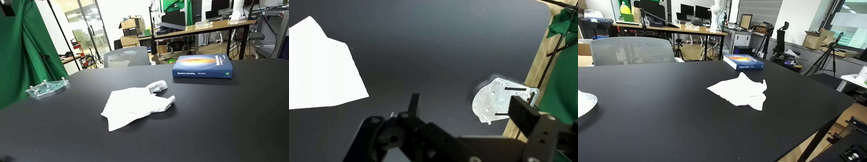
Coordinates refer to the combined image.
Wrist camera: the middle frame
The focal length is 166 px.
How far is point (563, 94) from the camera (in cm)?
127.9
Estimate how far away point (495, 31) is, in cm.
52.3
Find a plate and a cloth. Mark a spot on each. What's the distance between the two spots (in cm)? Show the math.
Plate: at (490, 99), depth ≈ 60.2 cm
Cloth: at (318, 72), depth ≈ 43.7 cm
Difference across the image ≈ 51.5 cm
Depth difference = 60.2 - 43.7 = 16.5 cm
Straight-line distance = √(difference across the image² + depth difference²) = √(51.5² + 16.5²) = 54.1 cm
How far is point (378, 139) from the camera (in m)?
0.09
